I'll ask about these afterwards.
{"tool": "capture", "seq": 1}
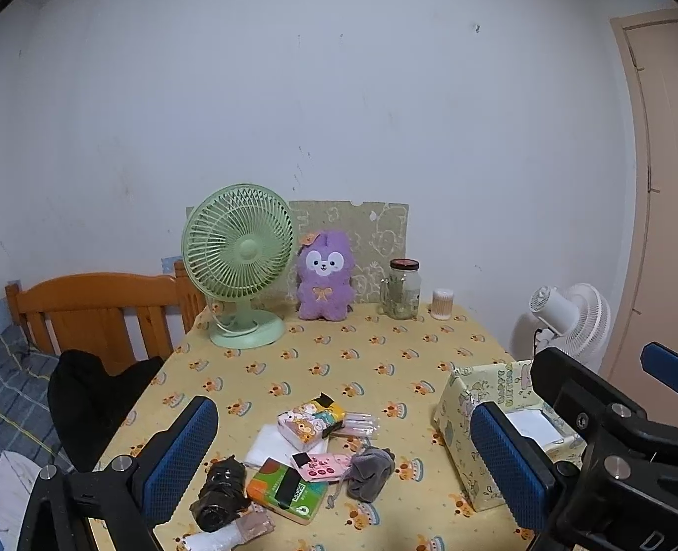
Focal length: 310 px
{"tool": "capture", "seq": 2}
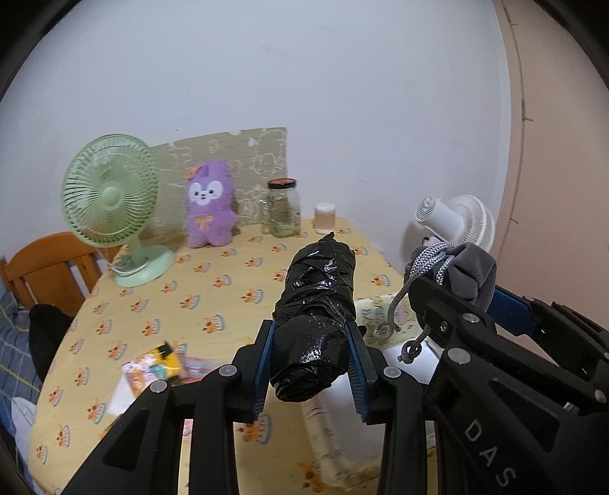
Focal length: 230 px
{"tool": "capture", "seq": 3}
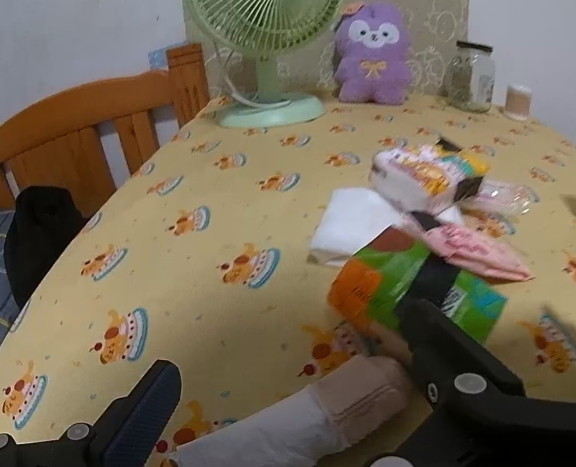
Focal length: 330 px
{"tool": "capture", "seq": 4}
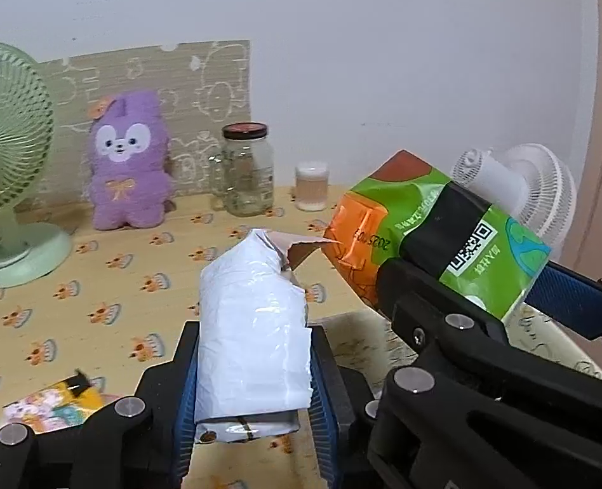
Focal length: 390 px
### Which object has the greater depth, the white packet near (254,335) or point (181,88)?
Point (181,88), I'd say.

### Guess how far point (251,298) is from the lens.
Somewhere near 9.6 centimetres.

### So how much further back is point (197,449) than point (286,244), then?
I'd say 14.9 centimetres.

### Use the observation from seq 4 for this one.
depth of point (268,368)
About 8.4 centimetres.

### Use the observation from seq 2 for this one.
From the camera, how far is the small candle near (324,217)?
I'd say 59.0 centimetres.

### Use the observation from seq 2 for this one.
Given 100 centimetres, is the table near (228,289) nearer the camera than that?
yes

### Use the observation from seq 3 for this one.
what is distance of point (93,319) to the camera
About 17.1 centimetres from the camera.

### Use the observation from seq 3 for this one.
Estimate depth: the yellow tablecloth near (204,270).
Roughly 20.0 centimetres.

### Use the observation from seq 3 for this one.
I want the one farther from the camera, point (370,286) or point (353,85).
It's point (353,85).

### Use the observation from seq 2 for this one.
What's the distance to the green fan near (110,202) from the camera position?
28.8 centimetres or so.

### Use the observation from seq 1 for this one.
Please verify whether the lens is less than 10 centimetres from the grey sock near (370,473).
no

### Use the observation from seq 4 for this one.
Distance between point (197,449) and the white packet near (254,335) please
Roughly 22.6 centimetres.

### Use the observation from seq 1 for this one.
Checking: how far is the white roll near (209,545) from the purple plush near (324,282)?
It comes to 59.0 centimetres.

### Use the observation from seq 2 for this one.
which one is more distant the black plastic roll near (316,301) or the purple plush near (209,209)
The purple plush is more distant.

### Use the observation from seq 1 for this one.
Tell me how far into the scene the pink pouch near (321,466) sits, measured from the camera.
I'd say 28.0 centimetres.

